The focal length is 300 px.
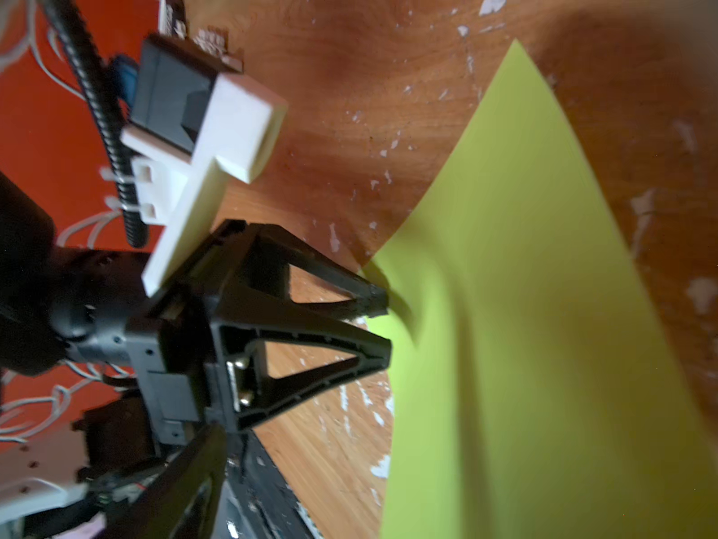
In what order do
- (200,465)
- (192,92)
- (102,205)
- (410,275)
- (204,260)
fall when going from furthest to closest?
(102,205) → (410,275) → (204,260) → (192,92) → (200,465)

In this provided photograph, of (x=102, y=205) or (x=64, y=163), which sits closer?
(x=64, y=163)

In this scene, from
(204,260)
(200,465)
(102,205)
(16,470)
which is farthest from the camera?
(102,205)

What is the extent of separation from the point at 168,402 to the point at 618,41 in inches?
7.91

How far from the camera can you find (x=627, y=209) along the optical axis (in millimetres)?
106

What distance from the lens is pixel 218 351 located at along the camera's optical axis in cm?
11.7

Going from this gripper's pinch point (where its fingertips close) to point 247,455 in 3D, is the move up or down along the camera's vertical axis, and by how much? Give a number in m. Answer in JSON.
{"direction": "down", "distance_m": 0.158}

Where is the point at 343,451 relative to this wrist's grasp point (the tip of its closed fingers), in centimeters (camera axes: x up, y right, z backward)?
(-7.6, -0.7, -12.8)

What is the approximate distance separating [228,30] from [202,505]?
36.9cm

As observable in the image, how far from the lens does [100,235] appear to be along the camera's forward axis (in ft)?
1.713

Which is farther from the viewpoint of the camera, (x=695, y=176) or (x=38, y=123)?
(x=38, y=123)

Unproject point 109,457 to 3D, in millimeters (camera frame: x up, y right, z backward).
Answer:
(-180, -257, -297)

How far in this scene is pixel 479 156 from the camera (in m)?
0.136

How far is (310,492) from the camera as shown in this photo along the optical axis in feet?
0.854

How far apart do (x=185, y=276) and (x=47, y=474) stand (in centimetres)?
31.1

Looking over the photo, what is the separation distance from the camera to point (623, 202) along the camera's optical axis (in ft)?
0.348

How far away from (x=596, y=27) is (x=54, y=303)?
0.242 metres

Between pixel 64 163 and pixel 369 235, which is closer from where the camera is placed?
pixel 369 235

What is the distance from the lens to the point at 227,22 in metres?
0.294

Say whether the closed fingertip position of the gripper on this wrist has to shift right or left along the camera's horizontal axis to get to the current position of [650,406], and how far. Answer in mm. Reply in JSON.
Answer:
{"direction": "right", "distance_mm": 99}

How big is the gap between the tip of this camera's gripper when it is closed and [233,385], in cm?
5.6

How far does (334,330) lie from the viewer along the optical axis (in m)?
0.130

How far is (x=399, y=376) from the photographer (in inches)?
7.10

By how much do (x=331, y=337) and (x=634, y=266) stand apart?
0.360ft

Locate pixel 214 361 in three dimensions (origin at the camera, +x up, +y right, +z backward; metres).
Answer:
(-0.035, -0.059, -0.120)

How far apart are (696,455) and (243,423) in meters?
0.159

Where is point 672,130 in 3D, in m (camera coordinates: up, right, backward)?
(0.039, 0.095, -0.097)
